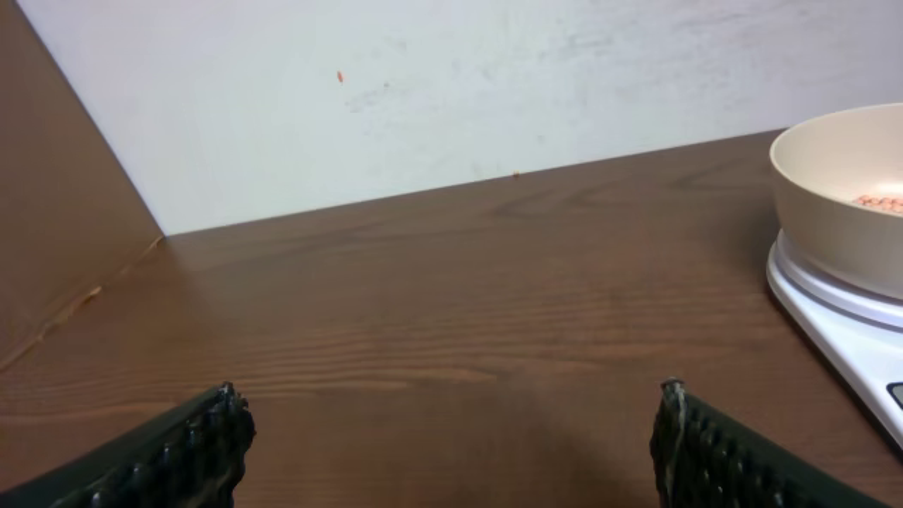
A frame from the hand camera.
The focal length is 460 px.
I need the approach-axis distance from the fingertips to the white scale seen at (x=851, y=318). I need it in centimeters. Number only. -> 15.4
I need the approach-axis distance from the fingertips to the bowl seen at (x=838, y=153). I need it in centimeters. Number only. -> 25.7
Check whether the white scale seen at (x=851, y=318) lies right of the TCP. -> yes
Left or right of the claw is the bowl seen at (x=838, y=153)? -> right
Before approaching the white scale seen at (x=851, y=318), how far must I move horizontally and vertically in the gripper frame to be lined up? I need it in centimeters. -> right: 23.5, down: 7.9
